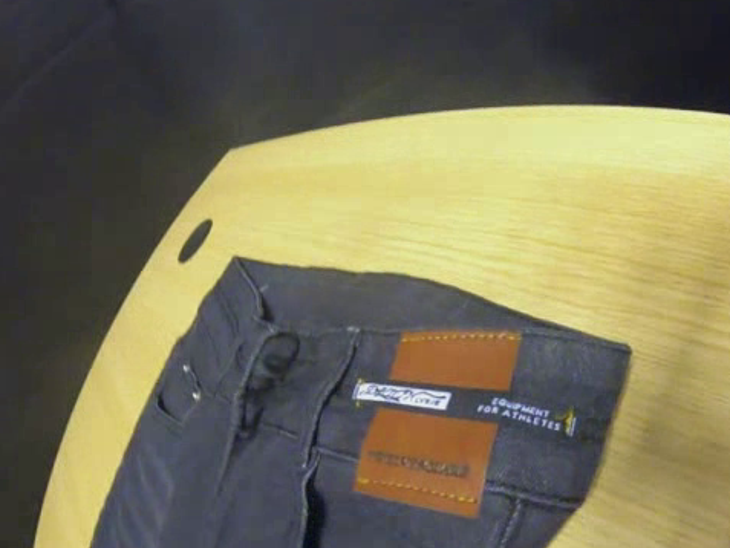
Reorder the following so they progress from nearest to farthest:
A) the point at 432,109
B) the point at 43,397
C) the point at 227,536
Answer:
the point at 227,536
the point at 43,397
the point at 432,109

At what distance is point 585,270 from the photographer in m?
0.165

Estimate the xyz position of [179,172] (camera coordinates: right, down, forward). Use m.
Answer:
(-0.243, -0.161, 0.601)

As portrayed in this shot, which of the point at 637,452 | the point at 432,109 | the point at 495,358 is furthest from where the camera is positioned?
the point at 432,109

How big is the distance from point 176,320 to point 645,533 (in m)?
0.384

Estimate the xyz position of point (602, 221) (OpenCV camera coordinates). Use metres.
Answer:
(0.089, -0.027, 0.174)

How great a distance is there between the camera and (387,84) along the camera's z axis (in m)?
0.630

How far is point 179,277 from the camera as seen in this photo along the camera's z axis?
17.95 inches

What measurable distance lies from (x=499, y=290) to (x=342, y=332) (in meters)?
0.073

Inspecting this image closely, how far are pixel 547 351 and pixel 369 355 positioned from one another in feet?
0.244

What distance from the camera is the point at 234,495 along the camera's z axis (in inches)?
7.99

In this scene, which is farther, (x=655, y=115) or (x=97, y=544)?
(x=97, y=544)

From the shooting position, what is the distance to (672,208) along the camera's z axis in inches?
6.15

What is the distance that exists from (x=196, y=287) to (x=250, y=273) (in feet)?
0.357

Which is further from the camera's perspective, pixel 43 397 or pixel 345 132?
pixel 43 397

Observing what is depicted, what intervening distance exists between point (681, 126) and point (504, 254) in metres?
0.109

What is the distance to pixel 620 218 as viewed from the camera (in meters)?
0.169

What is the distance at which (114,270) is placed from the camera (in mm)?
574

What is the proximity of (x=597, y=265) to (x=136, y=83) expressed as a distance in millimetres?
581

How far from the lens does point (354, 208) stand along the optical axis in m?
0.296

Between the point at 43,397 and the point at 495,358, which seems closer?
the point at 495,358

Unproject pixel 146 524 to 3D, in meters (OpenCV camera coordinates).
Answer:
(-0.152, 0.167, 0.256)

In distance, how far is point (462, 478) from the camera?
0.136 m
